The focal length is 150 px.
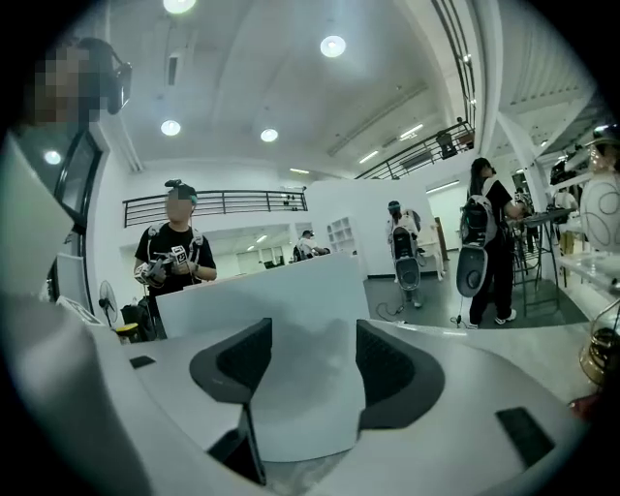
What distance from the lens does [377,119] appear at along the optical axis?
450.0cm

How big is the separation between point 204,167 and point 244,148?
160.6cm

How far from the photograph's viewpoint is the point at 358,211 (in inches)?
149.15

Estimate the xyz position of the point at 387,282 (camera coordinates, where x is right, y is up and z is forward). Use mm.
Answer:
(1753, -785, 3156)

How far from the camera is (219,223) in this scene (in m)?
3.73

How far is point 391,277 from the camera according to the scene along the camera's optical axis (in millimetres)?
3415

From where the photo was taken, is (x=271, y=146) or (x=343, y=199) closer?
(x=343, y=199)

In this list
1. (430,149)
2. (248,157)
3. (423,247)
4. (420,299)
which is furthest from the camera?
(248,157)

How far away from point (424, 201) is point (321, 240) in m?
3.29

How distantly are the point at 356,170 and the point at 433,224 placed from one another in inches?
272.81

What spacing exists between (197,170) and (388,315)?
6266mm

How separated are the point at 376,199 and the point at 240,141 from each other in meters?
5.13

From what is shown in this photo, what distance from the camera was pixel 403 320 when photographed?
1.54 metres

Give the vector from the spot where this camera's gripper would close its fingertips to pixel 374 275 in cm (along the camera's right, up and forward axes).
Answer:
(168.3, -67.8, 367.6)

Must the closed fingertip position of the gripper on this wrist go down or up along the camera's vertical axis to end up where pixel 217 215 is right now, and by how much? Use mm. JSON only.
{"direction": "up", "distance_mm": 1018}

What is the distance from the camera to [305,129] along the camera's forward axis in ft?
15.72

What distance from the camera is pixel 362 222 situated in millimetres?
3757

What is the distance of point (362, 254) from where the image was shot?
12.778ft

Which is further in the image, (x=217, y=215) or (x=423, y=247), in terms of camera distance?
(x=217, y=215)

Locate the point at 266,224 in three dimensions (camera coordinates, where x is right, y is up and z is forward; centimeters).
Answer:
(-149.1, 79.6, 454.5)

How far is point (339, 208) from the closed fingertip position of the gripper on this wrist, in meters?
4.39

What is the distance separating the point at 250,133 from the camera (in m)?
4.34

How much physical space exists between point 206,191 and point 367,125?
6.58 metres

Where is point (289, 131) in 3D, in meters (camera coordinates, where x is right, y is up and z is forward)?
(-0.929, 4.569, 4.719)

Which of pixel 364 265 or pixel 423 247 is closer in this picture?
pixel 423 247

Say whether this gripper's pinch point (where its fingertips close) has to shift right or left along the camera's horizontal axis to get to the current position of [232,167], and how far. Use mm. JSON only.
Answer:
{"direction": "left", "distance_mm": 2870}

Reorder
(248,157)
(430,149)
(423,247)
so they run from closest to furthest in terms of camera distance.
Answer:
1. (423,247)
2. (430,149)
3. (248,157)
